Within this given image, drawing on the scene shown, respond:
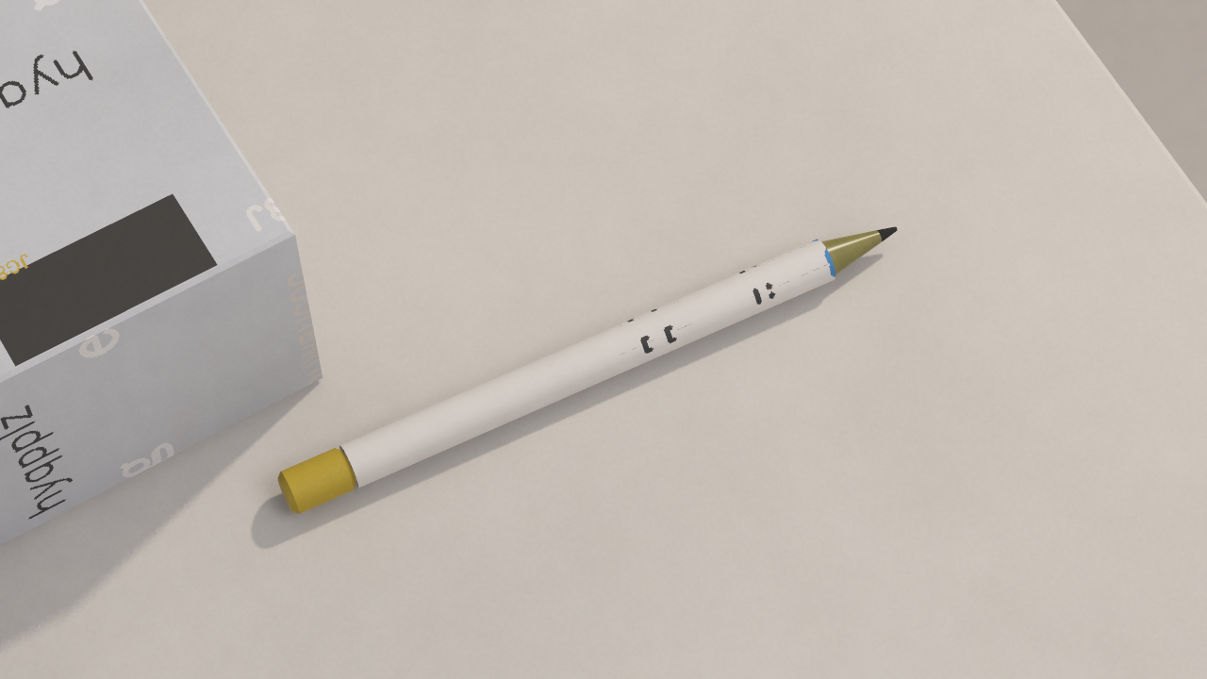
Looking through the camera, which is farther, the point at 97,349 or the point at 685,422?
the point at 685,422

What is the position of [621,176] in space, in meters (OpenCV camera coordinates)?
(0.004, -0.033, 0.546)

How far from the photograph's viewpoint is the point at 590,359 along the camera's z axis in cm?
51.5

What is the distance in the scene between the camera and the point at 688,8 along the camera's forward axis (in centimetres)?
56.7

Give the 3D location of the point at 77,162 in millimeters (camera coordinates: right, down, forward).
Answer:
(-94, -32, 483)

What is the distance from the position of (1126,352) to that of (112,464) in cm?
19.6

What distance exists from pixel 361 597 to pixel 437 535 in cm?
1.9

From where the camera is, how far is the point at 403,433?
1.665 ft

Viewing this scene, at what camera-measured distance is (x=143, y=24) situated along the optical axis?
0.498 meters

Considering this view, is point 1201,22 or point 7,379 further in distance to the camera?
point 1201,22

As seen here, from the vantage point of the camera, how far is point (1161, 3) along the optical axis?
1667 millimetres

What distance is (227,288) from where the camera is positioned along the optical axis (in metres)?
0.478

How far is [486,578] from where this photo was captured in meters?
0.502

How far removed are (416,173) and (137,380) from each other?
87 millimetres

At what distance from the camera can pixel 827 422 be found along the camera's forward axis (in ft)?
1.700

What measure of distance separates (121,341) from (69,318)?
0.035 feet

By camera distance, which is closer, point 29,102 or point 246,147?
point 29,102
